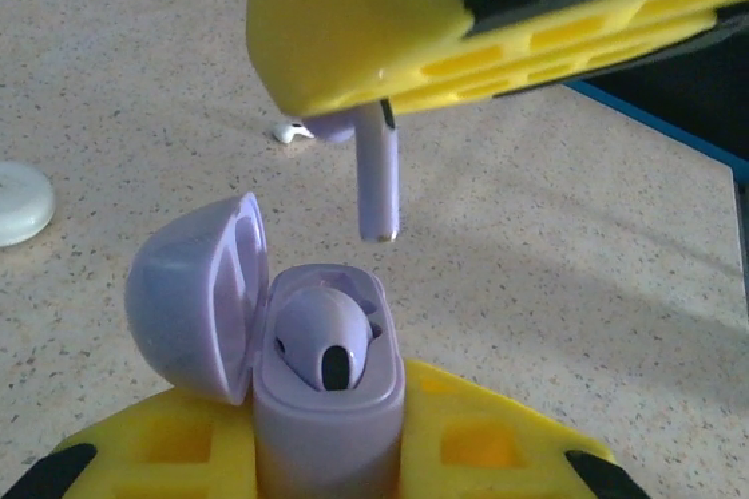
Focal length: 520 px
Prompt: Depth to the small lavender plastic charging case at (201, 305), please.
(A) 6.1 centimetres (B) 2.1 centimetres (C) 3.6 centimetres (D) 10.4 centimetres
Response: (A)

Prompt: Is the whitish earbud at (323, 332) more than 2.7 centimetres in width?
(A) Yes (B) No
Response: (B)

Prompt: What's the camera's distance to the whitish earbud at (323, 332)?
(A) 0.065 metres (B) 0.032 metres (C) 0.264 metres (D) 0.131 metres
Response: (A)

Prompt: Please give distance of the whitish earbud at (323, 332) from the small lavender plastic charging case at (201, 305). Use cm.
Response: 1.5 centimetres

